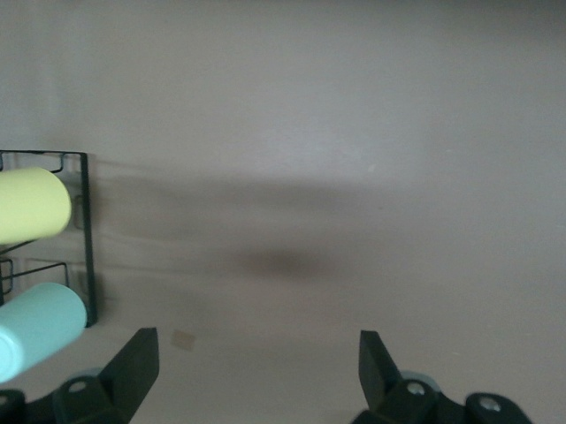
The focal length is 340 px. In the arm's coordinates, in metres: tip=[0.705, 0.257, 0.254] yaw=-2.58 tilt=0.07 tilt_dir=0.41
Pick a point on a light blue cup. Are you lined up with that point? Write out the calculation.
Light blue cup: at (44, 318)
Spot straight below the gripper: (288, 239)
Gap right in the image ~ -0.230 m
Gap up in the image ~ -0.055 m
Image right, in the arm's axes = (cos(yaw), sin(yaw)) = (cos(-2.58), sin(-2.58)) = (-0.846, -0.533)
Image up, in the arm's axes = (-sin(yaw), cos(yaw)) = (0.533, -0.846)
Move = gap right * image right + gap up * image up = -0.230 * (-0.846, -0.533) + (-0.055) * (0.533, -0.846) = (0.165, 0.169) m
Goal = tip + move = (0.705, 0.257) + (0.165, 0.169) = (0.870, 0.426) m
Length of the move = sqrt(0.165**2 + 0.169**2) = 0.236 m
Lined up (within 0.02 m)? 0.236 >= 0.02, so no
